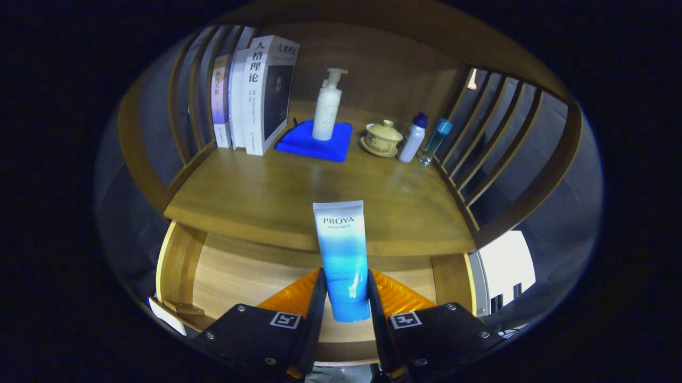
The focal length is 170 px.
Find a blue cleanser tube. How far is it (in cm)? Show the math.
Location: (343, 255)
Endpoints: (322, 263), (368, 260)
Size in the image = sqrt((368 - 322)^2 + (263 - 260)^2) = 46 px
Real size: about 3.3 cm
Depth = focal length * real size / size in the image = 170 * 3.3 / 46 = 12.2 cm
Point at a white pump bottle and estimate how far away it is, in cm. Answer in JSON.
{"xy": [327, 106], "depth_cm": 27.7}
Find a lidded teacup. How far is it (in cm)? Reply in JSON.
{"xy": [382, 138], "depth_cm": 32.0}
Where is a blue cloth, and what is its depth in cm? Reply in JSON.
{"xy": [317, 143], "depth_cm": 32.0}
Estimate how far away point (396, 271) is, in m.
0.303
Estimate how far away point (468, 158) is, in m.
0.301
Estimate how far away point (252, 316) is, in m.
0.055
